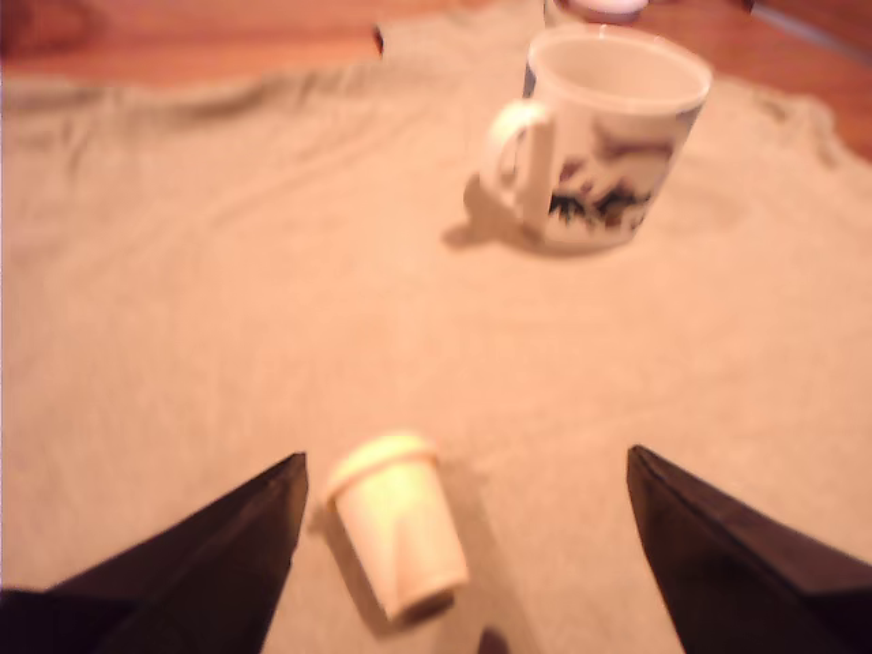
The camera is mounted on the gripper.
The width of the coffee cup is 0.08 meters.
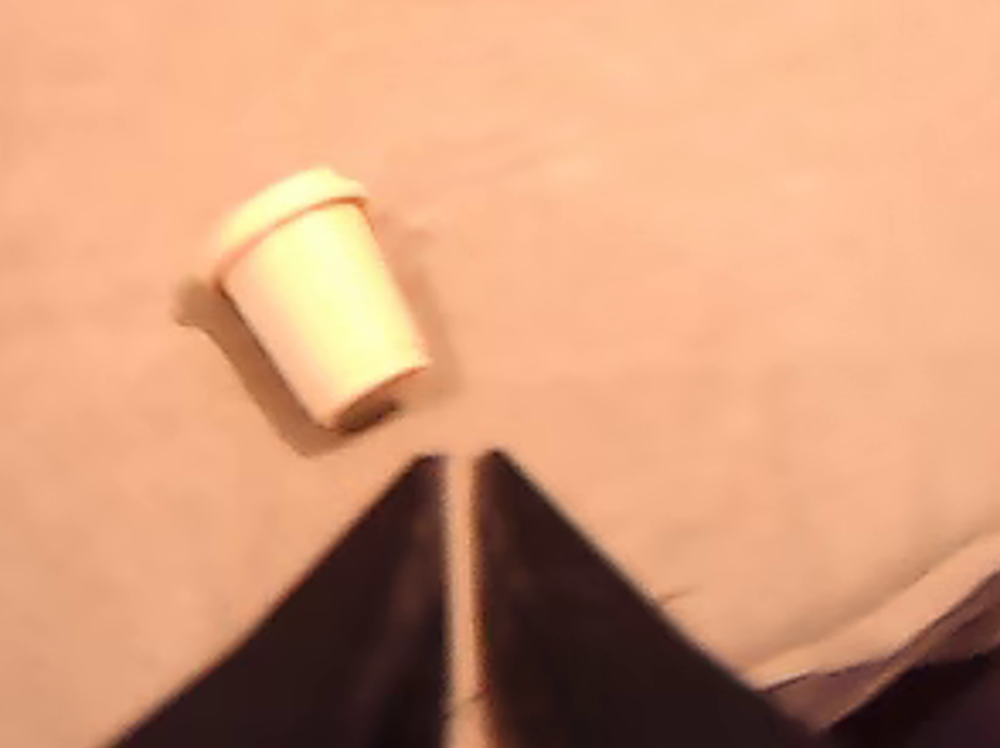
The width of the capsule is 0.03 meters.
